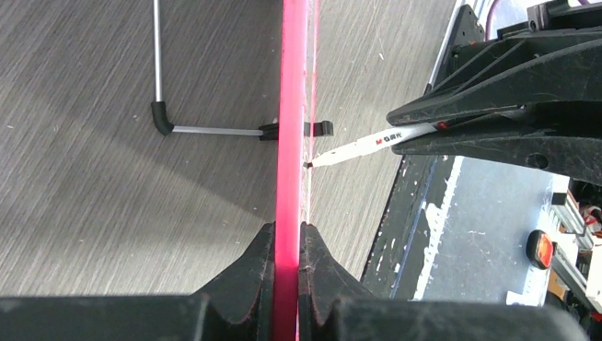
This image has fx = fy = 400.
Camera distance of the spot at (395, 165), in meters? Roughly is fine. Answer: 0.51 m.
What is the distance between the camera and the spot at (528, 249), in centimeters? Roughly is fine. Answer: 78 cm.
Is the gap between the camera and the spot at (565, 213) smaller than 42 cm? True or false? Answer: False.
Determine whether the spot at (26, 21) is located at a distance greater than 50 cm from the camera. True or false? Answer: False.
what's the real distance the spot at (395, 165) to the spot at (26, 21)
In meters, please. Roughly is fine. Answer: 0.40 m.
